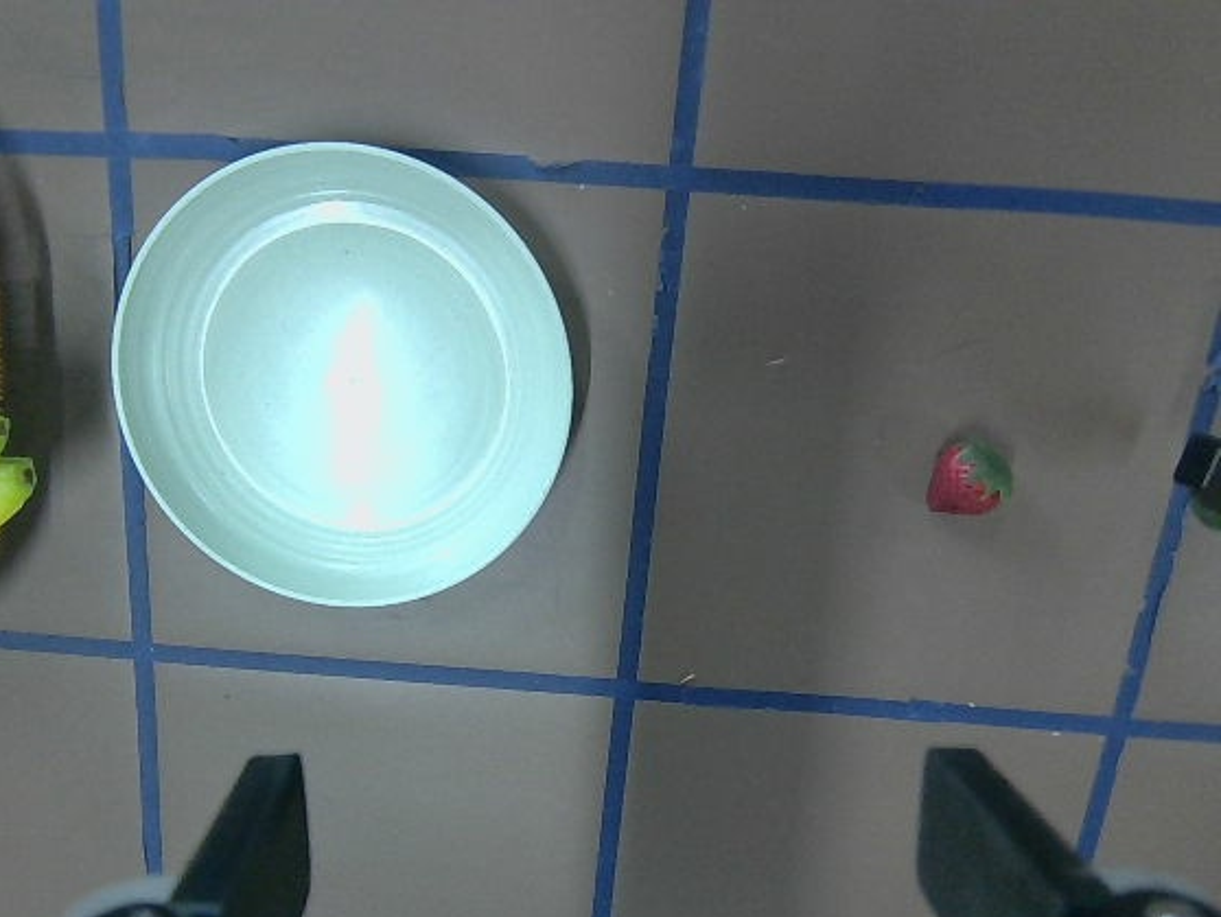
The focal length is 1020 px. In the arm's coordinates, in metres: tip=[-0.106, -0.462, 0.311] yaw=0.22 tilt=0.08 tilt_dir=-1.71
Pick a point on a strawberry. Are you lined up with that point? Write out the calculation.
Strawberry: at (970, 482)
Where the gripper would land: (599, 415)
Gap right in the picture ≈ 0.153 m
Gap up in the picture ≈ -0.024 m
Picture right, in the arm's axes = (cos(yaw), sin(yaw)) = (cos(0.22), sin(0.22)) = (0.976, 0.218)
Picture up, in the arm's axes = (-sin(yaw), cos(yaw)) = (-0.218, 0.976)
Move = gap right × picture right + gap up × picture up = 0.153 × (0.976, 0.218) + (-0.024) × (-0.218, 0.976) = (0.155, 0.010) m
Target = tip + move = (-0.106, -0.462) + (0.155, 0.010) = (0.049, -0.452) m
Length of the move = √(0.155² + 0.010²) = 0.155 m
Lined up (within 0.02 m)? 0.155 ≥ 0.02, so no
